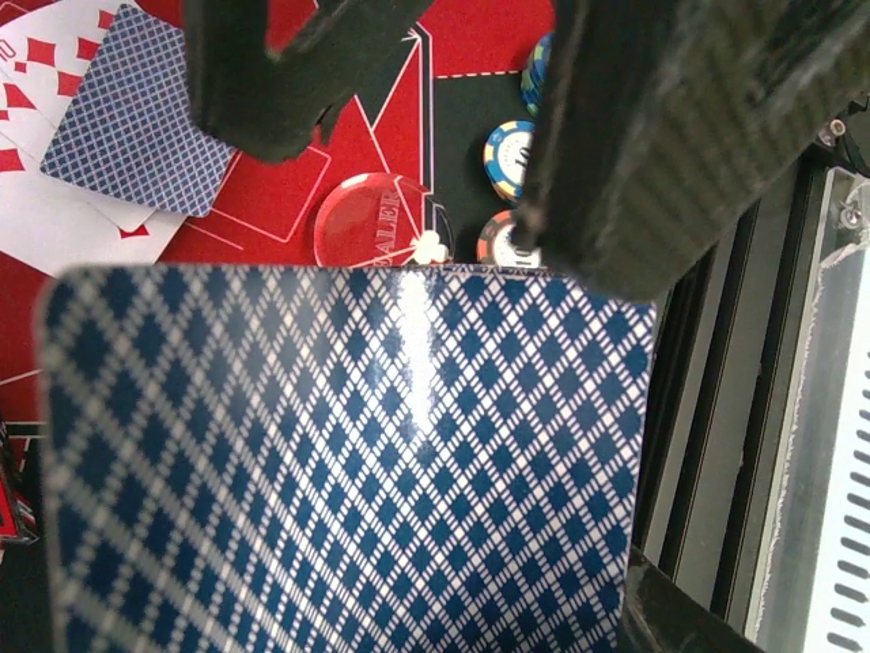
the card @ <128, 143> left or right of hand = Left.
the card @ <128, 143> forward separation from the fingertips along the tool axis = 15 cm.
